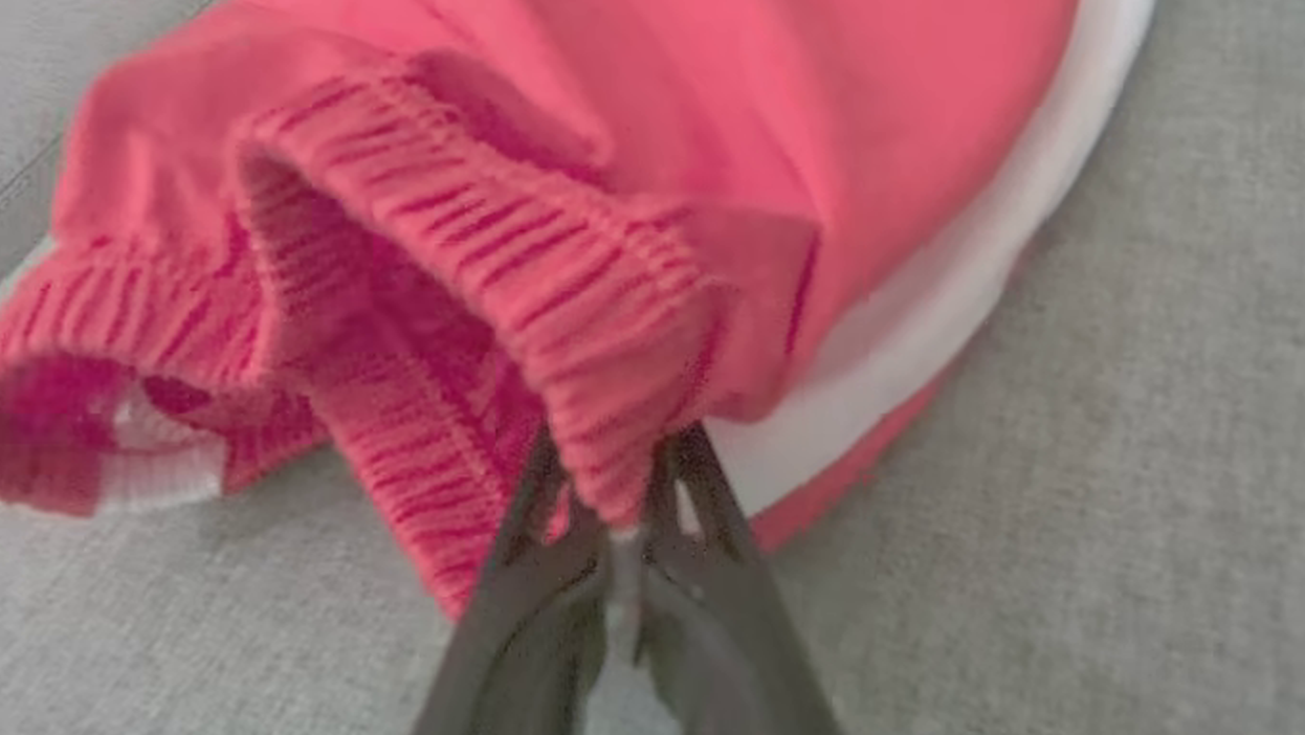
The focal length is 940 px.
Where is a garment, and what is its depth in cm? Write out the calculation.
Pixel: (536, 54)
Edges: (64, 173), (1091, 136)
Apparent span = √((1091 − 64)² + (173 − 136)²) = 1028 px
Actual span ≈ 16.0 cm
Distance = focal length × actual span / apparent span = 940 × 16.0 / 1028 = 14.6 cm
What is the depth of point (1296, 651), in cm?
10.2
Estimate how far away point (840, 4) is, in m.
0.172
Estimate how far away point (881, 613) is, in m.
0.116
